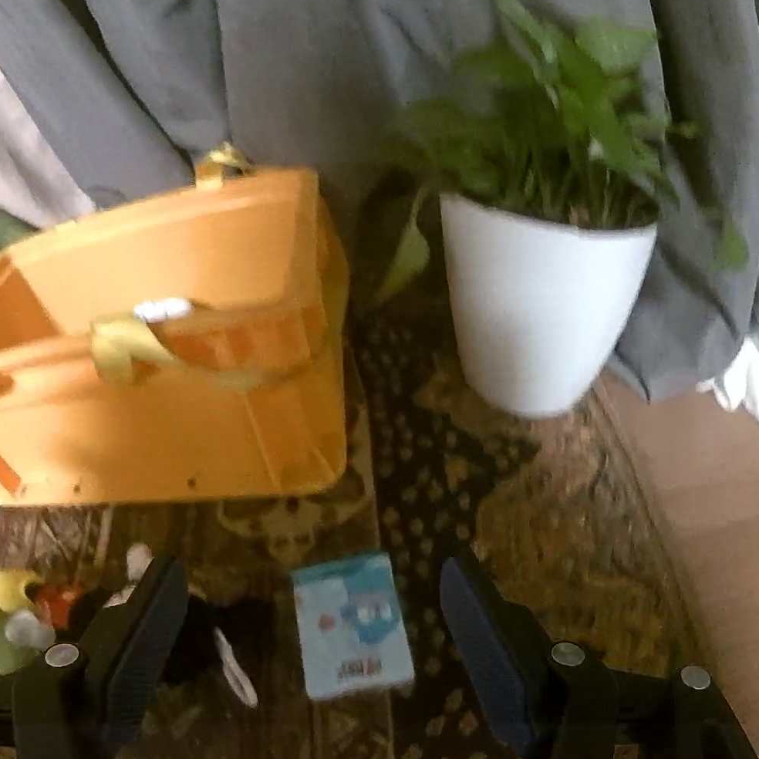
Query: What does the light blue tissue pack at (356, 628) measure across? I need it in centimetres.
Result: Probably around 5.2 centimetres.
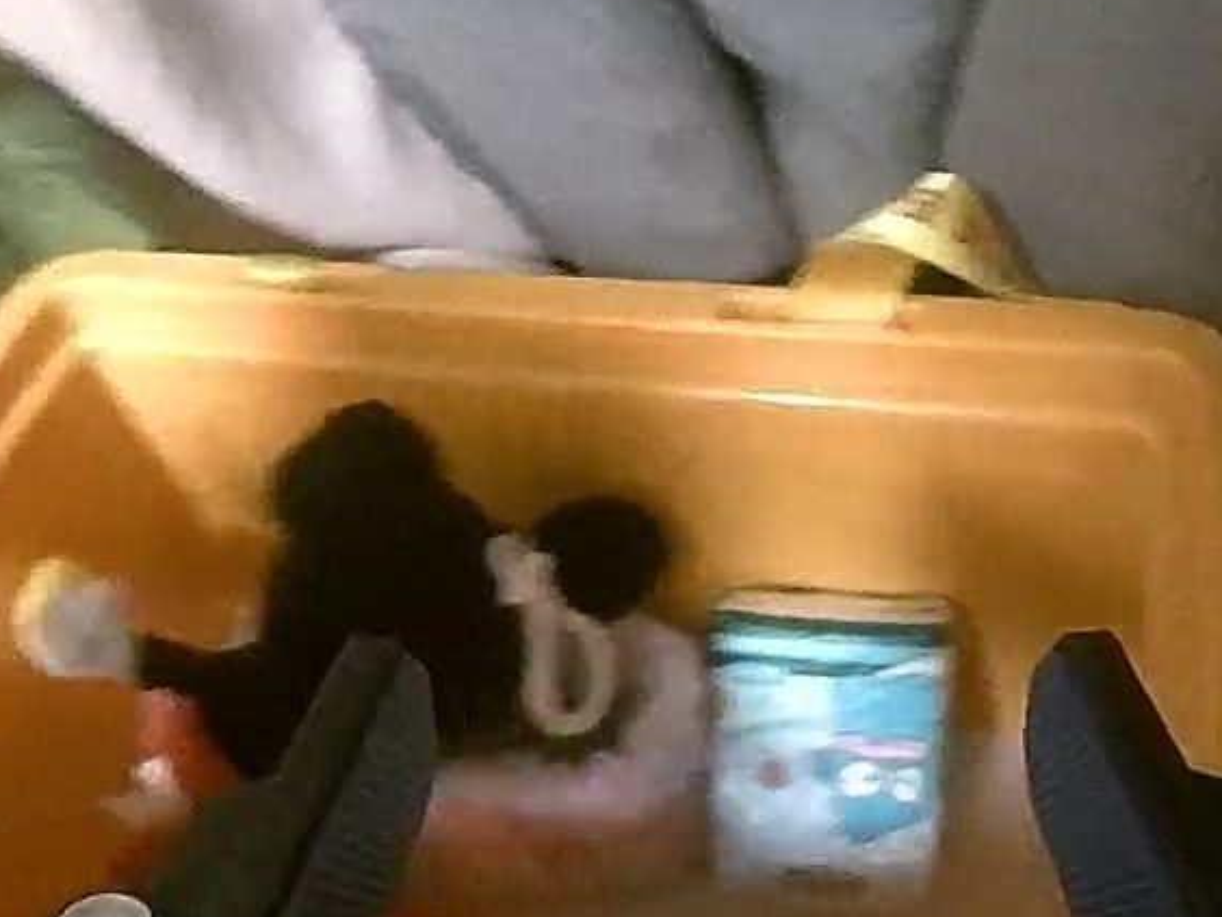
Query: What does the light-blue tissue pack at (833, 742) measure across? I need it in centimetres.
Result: Probably around 5.4 centimetres.
